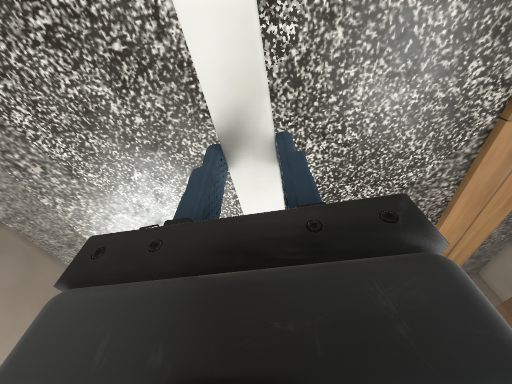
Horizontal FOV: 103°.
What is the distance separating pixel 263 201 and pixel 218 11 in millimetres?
123

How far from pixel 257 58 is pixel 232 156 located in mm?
61

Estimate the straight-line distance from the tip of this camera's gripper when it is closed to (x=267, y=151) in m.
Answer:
0.01

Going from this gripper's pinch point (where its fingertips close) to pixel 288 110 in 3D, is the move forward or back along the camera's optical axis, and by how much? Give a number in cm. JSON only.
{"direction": "forward", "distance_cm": 23.5}

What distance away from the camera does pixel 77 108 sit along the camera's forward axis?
1.236ft

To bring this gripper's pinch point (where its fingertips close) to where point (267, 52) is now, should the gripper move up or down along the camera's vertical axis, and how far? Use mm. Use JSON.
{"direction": "up", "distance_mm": 191}

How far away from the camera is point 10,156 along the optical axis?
17.29 inches

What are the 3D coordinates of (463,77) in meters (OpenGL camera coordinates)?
(0.358, 0.198, -0.353)

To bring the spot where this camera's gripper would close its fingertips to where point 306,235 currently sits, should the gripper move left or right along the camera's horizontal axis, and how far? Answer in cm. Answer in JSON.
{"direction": "right", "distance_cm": 1.8}

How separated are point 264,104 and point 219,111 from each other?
0.091ft

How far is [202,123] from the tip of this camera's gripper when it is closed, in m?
0.29

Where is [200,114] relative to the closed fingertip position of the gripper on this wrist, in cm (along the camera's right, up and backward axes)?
(-10.1, 11.6, -23.8)

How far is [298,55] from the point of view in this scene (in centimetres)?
32.8

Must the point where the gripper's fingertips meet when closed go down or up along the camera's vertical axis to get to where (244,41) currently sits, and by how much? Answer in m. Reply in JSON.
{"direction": "up", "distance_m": 0.044}

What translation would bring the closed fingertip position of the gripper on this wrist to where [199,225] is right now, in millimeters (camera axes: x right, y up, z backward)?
(-15, -42, 80)

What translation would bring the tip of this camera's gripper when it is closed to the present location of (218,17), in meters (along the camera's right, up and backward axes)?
(-0.014, 0.051, 0.053)

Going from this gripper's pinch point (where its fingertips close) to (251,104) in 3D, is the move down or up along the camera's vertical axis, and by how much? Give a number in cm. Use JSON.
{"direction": "up", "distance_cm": 2.1}

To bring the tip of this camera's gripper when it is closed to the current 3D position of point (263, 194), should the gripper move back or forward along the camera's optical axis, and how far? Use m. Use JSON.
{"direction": "forward", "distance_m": 0.019}

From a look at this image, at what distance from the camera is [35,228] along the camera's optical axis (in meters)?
1.74

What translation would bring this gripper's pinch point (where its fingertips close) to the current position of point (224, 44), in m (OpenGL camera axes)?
(-0.012, 0.044, 0.047)
